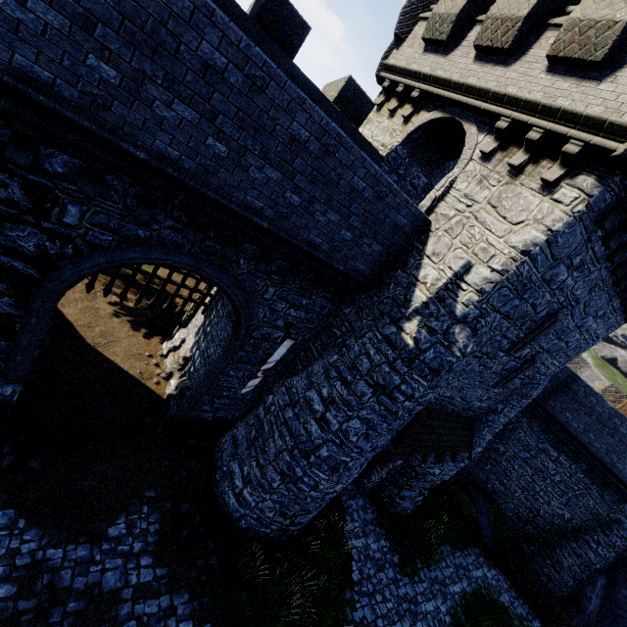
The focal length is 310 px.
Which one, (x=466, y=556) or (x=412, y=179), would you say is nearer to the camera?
(x=412, y=179)

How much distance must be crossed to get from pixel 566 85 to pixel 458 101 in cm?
288

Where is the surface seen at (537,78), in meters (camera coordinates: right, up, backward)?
(5.40, 5.66, -7.57)

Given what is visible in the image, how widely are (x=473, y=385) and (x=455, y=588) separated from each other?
10.9 m

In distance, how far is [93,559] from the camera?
25.4 ft

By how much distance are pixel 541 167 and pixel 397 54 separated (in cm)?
805

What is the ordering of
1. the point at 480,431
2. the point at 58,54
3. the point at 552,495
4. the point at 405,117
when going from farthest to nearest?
the point at 552,495 > the point at 480,431 > the point at 405,117 > the point at 58,54

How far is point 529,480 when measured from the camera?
19.9 meters

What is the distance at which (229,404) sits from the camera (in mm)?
12562

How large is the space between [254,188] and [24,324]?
6.21 metres

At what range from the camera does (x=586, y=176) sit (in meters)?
6.67

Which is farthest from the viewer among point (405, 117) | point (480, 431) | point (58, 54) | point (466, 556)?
point (466, 556)

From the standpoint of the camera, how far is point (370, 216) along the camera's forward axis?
324 inches

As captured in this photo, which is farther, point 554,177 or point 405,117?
point 405,117

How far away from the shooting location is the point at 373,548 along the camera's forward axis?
13398mm

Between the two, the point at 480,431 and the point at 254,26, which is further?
the point at 480,431

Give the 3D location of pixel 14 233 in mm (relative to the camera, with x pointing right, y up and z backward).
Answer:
(-5870, 1566, -6148)

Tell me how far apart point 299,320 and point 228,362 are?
2.76 m

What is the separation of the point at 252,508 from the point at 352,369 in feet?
19.1

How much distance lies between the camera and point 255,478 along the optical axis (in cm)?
1030

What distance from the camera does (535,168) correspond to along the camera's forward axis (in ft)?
24.5

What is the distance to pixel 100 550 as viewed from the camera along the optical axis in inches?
313

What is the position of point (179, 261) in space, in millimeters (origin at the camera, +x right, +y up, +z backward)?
(-3191, 1251, -7480)
